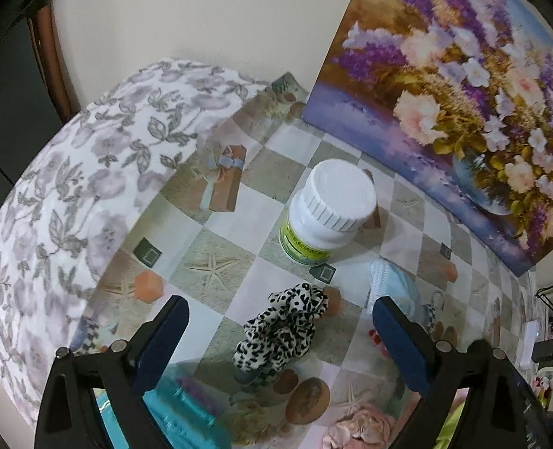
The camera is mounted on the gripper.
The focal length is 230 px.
Prompt: What distance separates the point at (244, 176) from the camera? Give it in centimetres. Number only.
Response: 25.6

Prompt: depth from camera for the point at (339, 85)
Give it in centimetres. Number only.
Response: 26.2

Prompt: Range to the point at (409, 125)? Give it in centimetres. Number only.
Response: 25.5

Prompt: Next: the point at (269, 224) or the point at (324, 170), which is closer to the camera?
Response: point at (324, 170)

Prompt: What's the distance to the point at (195, 86) from the camera position? Give it in centimetres. Number only.
Response: 32.8

Prompt: How far away does the point at (295, 52) sit from the point where this was shot? Give it in centimetres. Number only.
Response: 31.3

